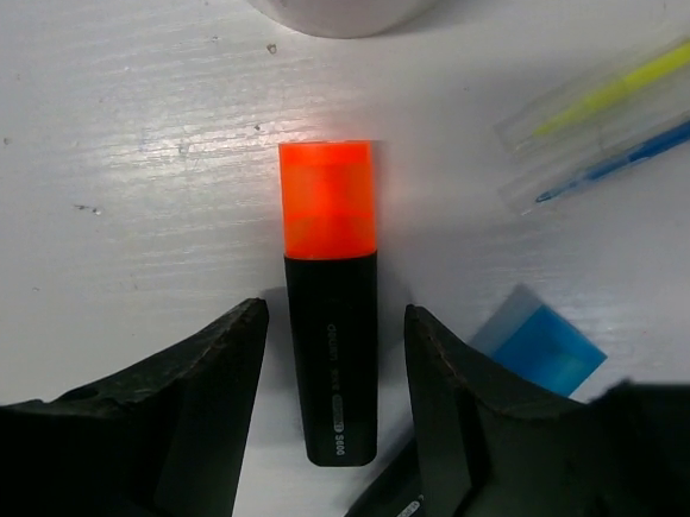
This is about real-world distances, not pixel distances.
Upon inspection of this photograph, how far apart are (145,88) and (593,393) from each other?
174 mm

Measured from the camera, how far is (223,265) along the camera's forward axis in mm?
151

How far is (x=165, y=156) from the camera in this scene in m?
0.14

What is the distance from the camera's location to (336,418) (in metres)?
0.15

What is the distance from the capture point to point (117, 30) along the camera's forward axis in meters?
0.14

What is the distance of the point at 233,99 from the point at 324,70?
0.093 feet

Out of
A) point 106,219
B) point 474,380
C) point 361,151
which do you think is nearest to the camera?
point 474,380

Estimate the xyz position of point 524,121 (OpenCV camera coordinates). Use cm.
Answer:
(5.3, -4.0, 13.7)

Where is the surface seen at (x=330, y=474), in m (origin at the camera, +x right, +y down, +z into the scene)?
(-0.005, 0.078, 0.167)

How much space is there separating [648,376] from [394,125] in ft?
0.39

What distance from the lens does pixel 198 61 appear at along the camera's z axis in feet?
0.45

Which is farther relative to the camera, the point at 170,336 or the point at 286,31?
the point at 170,336

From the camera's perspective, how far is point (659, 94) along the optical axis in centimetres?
13.3

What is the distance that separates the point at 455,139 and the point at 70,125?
117 mm

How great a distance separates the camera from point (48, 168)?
0.481 ft

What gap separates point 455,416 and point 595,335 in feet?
0.34

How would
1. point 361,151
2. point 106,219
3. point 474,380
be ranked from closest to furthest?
point 474,380
point 361,151
point 106,219

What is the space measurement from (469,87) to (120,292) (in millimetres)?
128

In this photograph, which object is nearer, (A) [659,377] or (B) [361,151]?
(B) [361,151]

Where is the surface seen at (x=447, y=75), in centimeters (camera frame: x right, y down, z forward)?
(3.0, -5.3, 13.5)

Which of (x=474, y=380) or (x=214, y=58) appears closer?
(x=474, y=380)

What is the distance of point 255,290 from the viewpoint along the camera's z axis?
152 millimetres

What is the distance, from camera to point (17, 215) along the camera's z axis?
150mm
